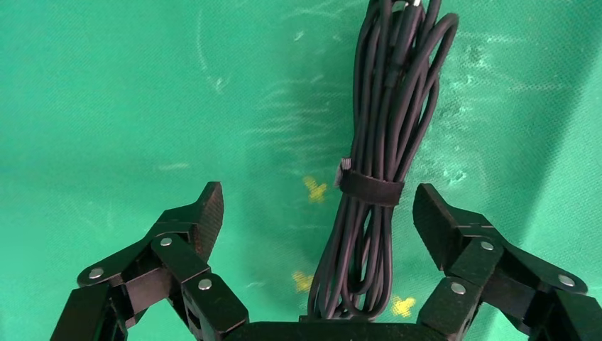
- I want to know how far pixel (402, 58) is from pixel (517, 234). (in inches)
- Around 5 in.
- Estimate, in the real 3D scene, the distance from pixel (343, 23) to pixel (57, 91). (in inches)
- Around 7 in.
- Which object, pixel (517, 234) or pixel (402, 58), has more distance to the camera?
- Pixel (517, 234).
- Determine whether pixel (536, 133) is positioned at a distance of less than 2.4 in from the camera. Write 1 for yes and 0 for no.
- 0
- Estimate the distance between the camera and pixel (57, 91). (in inches)
- Around 7 in.
